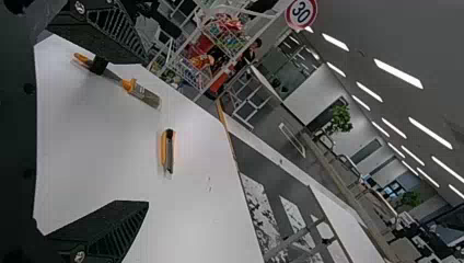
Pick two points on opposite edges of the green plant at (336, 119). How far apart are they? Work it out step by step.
Physical span ≈ 76.1 cm
Opposite edges: (334, 106), (339, 131)
Span in pixels = √((339 − 334)² + (131 − 106)²) = 25 px
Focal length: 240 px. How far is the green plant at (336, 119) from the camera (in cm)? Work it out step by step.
Distance = focal length × physical span / span in pixels = 240 × 76.1 / 25 = 730.6 cm
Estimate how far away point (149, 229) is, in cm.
38.0
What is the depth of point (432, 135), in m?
5.444
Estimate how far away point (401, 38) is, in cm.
366.2
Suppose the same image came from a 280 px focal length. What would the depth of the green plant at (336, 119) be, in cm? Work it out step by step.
Distance = focal length × physical span / span in pixels = 280 × 76.1 / 25 = 852.3 cm
